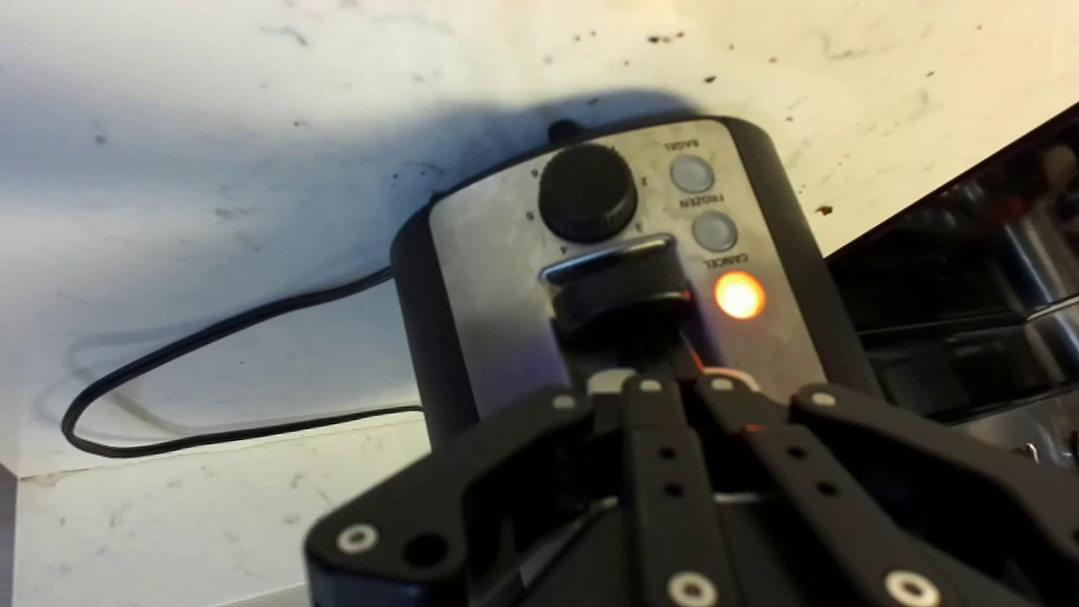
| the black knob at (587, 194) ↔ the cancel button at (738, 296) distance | 0.046 metres |
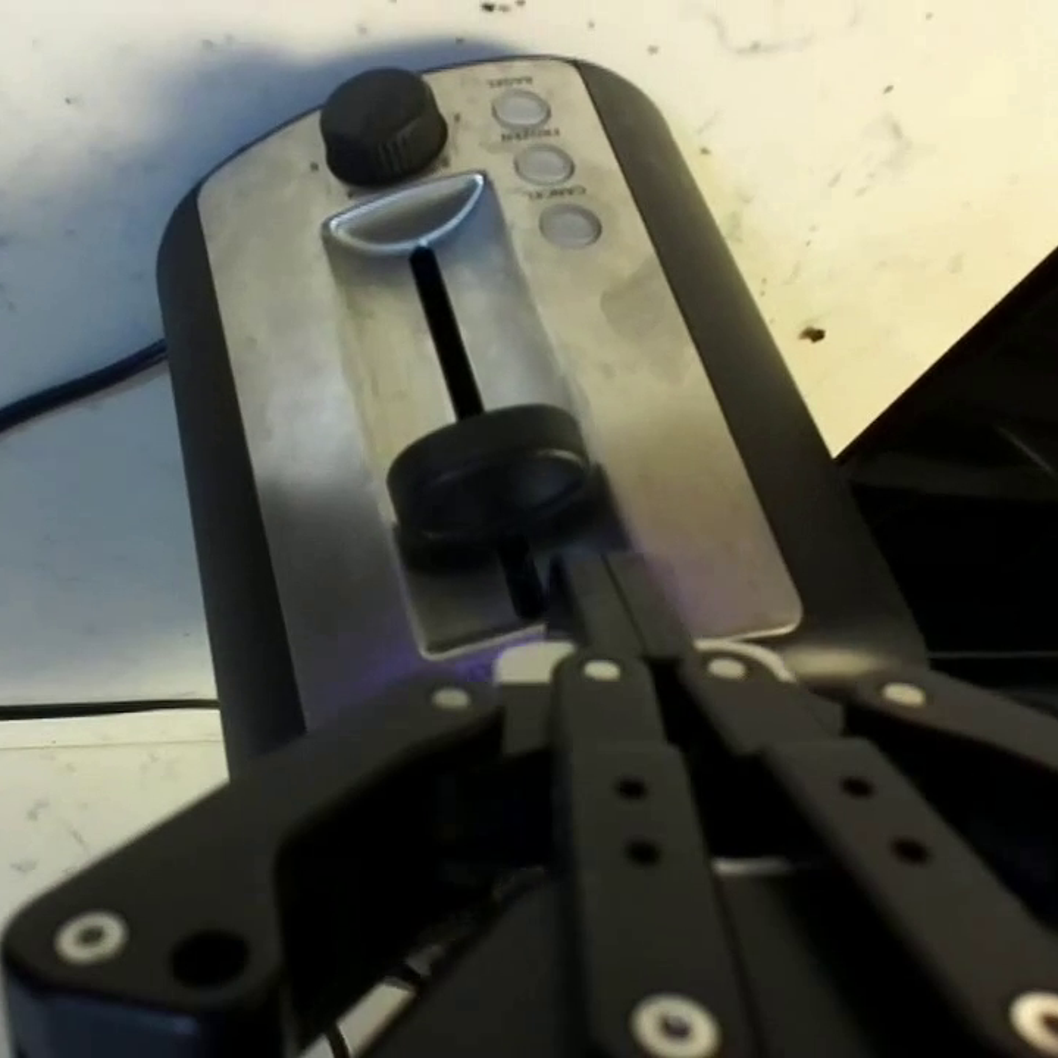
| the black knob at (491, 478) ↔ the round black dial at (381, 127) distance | 0.090 metres |
